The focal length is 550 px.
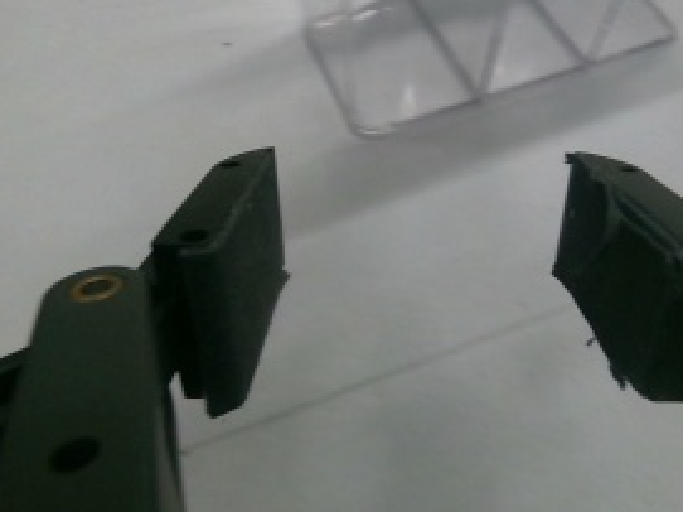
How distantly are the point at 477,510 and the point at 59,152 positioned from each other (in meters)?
0.154

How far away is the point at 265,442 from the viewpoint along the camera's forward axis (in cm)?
13.1

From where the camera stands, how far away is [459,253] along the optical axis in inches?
5.91

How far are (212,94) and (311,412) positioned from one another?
0.107m

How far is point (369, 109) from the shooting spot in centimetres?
17.4

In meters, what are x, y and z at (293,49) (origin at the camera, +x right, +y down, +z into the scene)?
(-0.016, -0.071, 0.187)

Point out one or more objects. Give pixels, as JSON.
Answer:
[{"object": "clear box", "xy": [487, 36]}]

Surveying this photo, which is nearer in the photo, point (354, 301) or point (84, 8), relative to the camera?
point (354, 301)

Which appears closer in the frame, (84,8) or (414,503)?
(414,503)

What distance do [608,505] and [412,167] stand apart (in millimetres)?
102

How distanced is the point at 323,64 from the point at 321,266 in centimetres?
7.5

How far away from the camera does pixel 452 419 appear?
0.131m

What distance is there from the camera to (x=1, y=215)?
16.3cm

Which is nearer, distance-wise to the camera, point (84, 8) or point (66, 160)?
point (66, 160)

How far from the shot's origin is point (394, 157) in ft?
0.543

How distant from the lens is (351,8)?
7.68 inches

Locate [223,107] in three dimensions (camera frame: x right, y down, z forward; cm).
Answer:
(-3.7, -4.8, 17.7)

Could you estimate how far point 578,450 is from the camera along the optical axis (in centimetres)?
12.6
